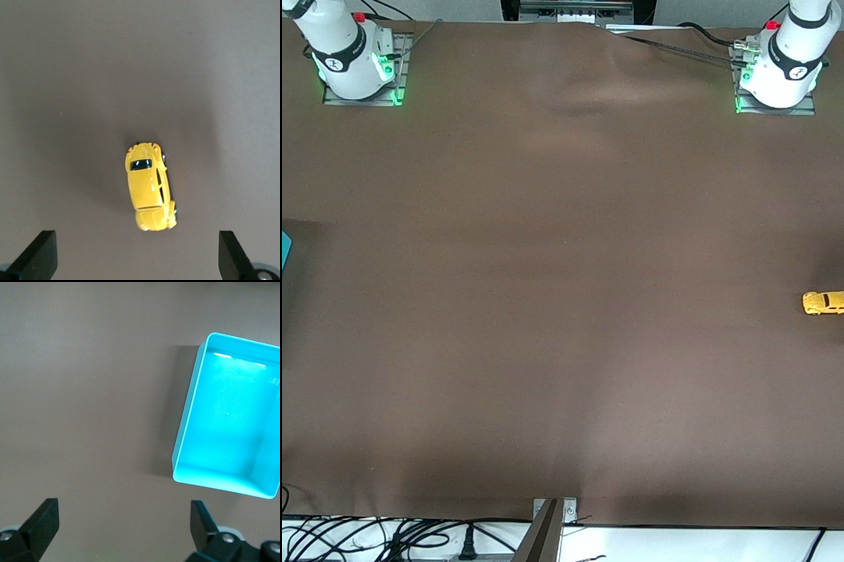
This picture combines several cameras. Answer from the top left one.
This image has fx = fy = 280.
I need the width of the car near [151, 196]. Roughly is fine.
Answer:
Approx. 2 inches.
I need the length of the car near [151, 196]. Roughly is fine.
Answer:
Approx. 4 inches.
